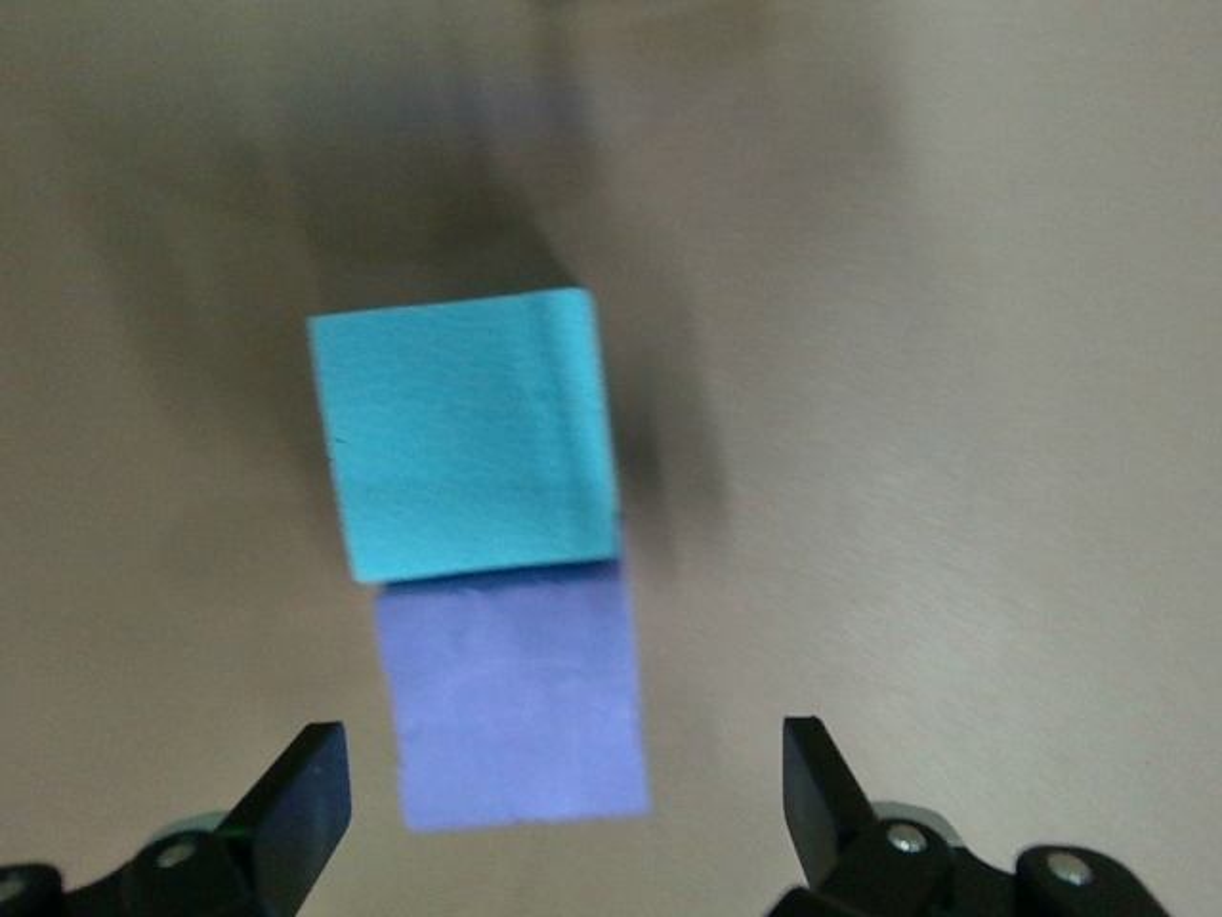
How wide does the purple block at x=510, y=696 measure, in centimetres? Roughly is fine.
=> 6 centimetres.
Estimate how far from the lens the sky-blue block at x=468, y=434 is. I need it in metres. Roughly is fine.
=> 0.16 metres.
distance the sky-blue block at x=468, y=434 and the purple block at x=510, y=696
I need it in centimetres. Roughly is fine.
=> 6 centimetres.
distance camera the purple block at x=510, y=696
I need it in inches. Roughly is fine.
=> 7 inches.
